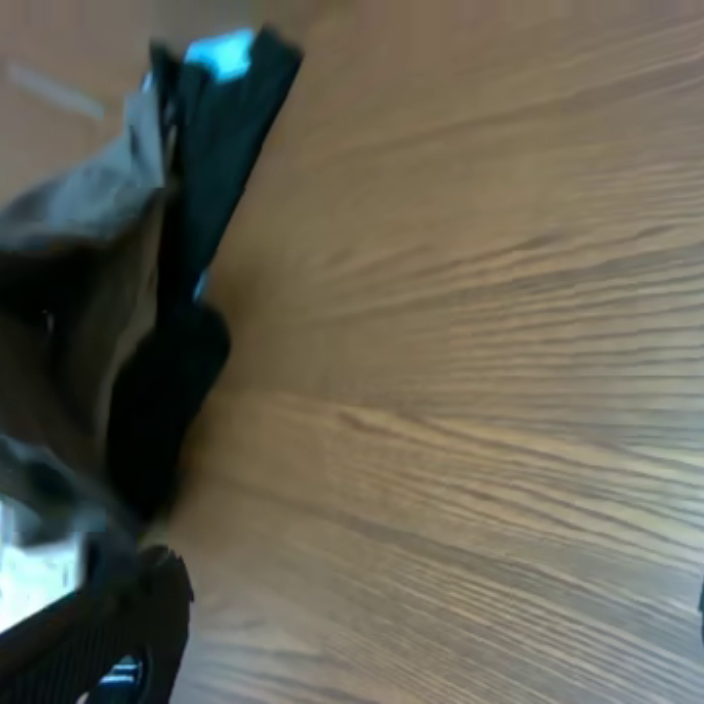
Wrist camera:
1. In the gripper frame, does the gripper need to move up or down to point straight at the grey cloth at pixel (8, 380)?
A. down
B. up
A. down
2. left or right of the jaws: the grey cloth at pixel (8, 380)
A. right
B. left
B. left
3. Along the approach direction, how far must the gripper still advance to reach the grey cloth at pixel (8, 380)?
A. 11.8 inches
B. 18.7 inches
A. 11.8 inches
